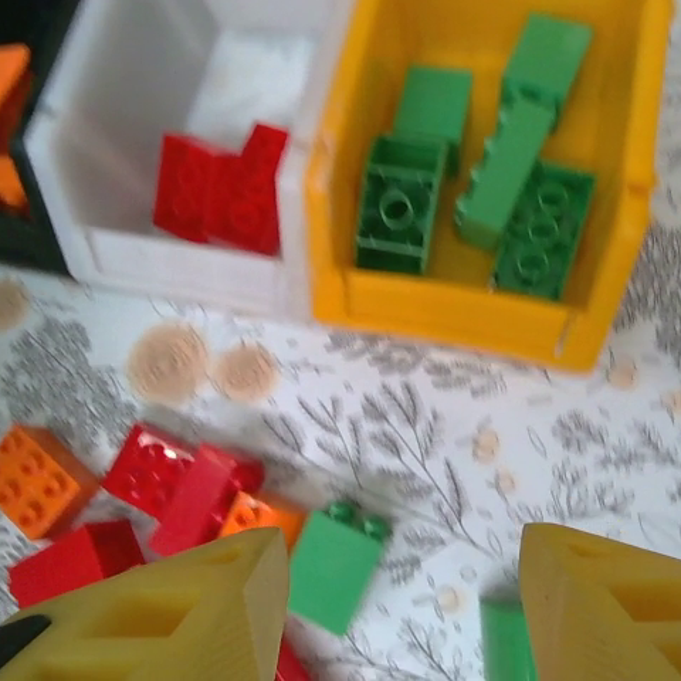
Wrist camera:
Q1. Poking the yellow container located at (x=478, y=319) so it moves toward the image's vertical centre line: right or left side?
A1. Right.

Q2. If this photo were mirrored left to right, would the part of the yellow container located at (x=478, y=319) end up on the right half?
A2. No.

